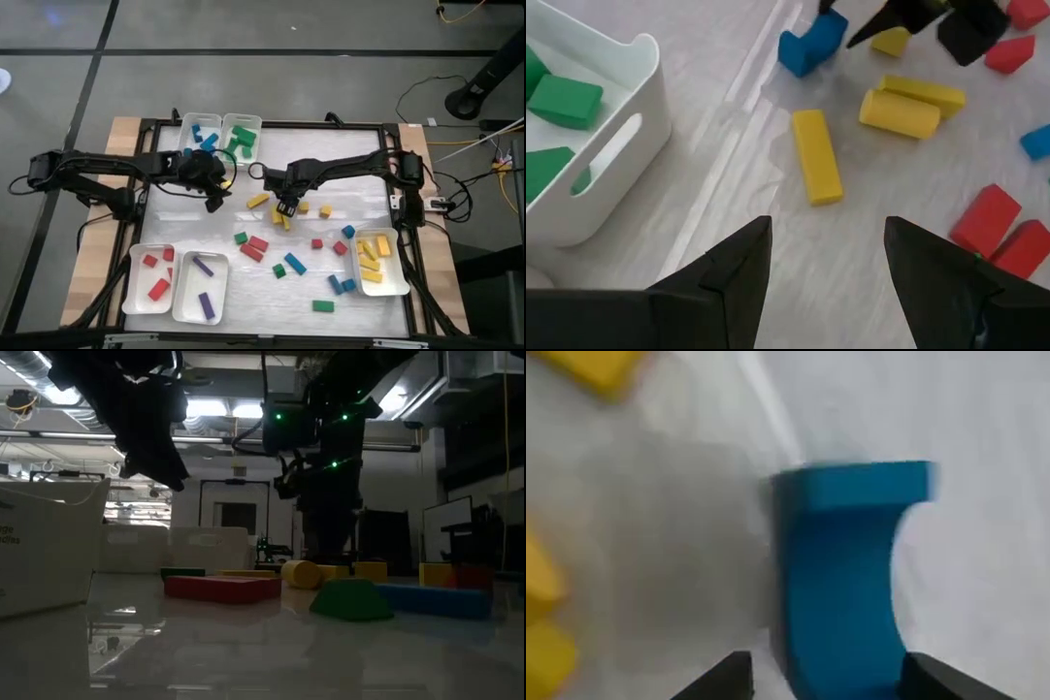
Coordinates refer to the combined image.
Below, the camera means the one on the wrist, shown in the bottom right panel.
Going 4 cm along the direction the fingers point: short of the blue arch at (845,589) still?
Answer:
no
